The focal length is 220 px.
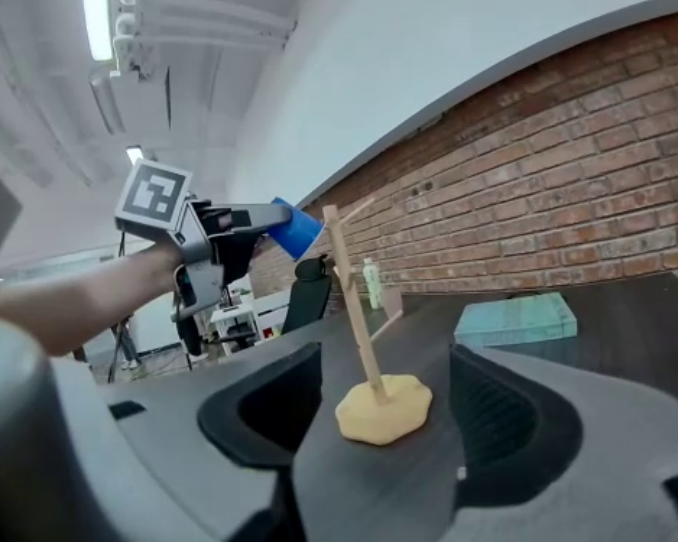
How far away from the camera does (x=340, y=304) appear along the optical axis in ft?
5.11

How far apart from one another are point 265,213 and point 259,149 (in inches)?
89.04

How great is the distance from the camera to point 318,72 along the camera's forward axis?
95.4 cm

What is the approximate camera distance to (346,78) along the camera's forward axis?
0.79 metres

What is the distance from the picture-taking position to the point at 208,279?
0.22m

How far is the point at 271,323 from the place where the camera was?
1616 millimetres

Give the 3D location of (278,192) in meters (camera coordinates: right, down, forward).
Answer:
(-0.522, -0.637, 1.752)

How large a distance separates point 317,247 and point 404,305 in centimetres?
96.1

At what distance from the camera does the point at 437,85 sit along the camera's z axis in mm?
480

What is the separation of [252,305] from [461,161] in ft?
5.10

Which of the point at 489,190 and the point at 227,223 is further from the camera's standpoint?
the point at 489,190

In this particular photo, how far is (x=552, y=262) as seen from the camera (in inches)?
17.99

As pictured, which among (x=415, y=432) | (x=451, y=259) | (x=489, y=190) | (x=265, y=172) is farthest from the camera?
(x=265, y=172)

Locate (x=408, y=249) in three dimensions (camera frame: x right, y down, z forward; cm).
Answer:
(30.7, -9.4, 93.0)

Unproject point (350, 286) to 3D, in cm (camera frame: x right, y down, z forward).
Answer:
(1.7, 2.3, 32.1)

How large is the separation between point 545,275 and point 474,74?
64.1 cm

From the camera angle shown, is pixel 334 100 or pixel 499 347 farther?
pixel 334 100

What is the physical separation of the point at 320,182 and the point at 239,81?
2033mm

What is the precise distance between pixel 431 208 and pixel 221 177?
4919 millimetres

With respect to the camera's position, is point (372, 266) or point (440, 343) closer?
point (440, 343)

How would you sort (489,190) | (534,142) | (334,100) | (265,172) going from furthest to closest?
1. (265,172)
2. (334,100)
3. (489,190)
4. (534,142)

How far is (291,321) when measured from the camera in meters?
1.48

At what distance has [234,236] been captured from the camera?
23.7 cm
